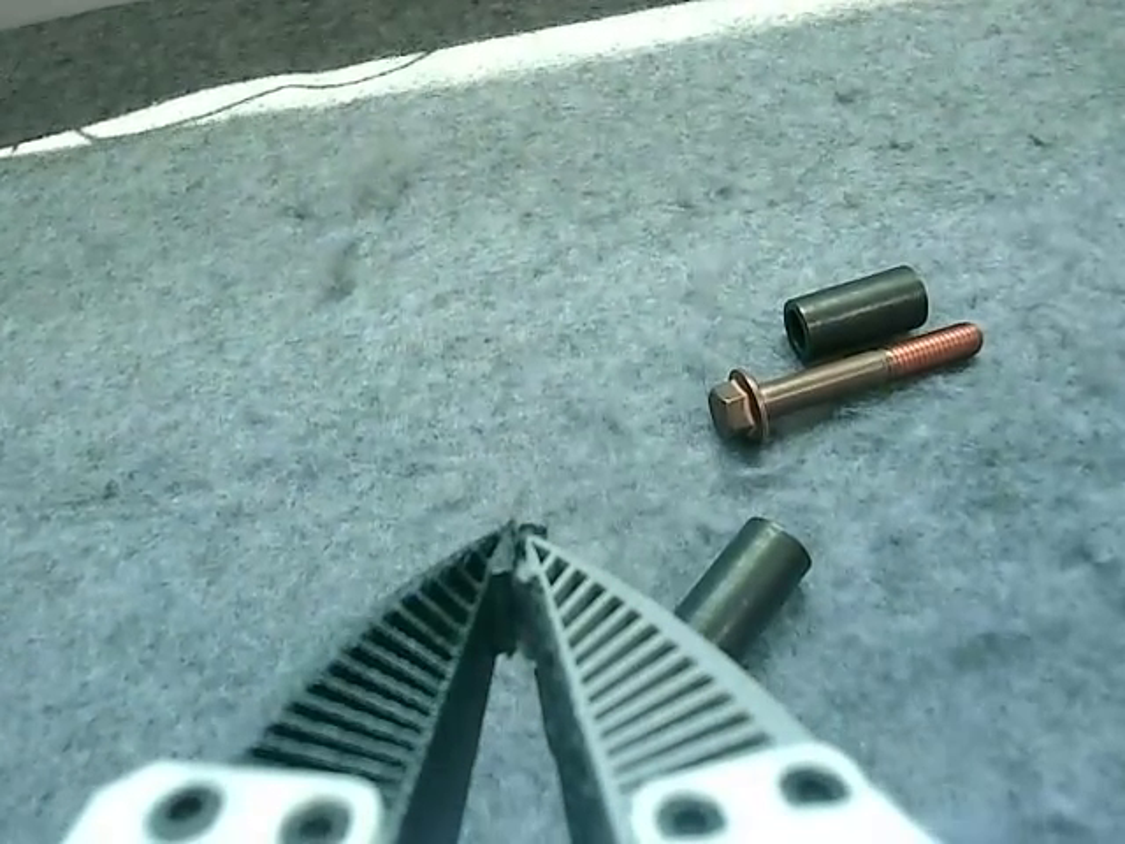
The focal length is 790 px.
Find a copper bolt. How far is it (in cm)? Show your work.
Location: (744, 405)
Edges: (710, 413), (965, 360)
Apparent size = √((965 - 710)² + (413 - 360)²) = 260 px
Physical size ≈ 7.2 cm
Depth = focal length × physical size / apparent size = 790 × 7.2 / 260 = 21.9 cm
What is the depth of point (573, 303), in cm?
24.8
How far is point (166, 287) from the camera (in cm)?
28.2
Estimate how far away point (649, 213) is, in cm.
26.4
